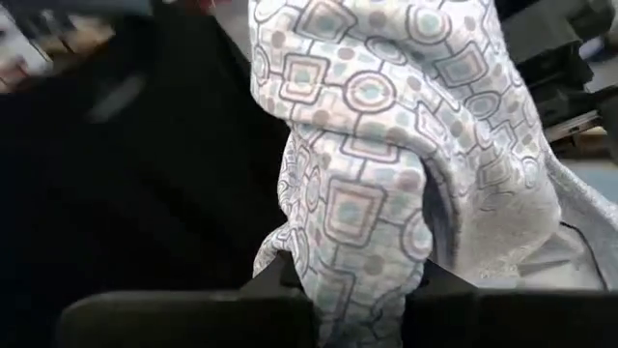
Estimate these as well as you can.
Q: What is the depth value of the surface at (100,99)?
A: around 28.1 cm
Q: Distance between the surface at (76,171) and the surface at (46,301) please
A: around 10.6 cm
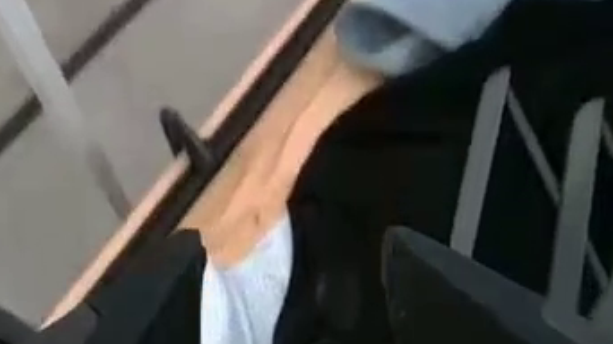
Q: What is the depth value of the surface at (67,4)?
A: around 203.7 cm
Q: Distance between the surface at (104,275) and the surface at (79,86) please
A: around 147.9 cm
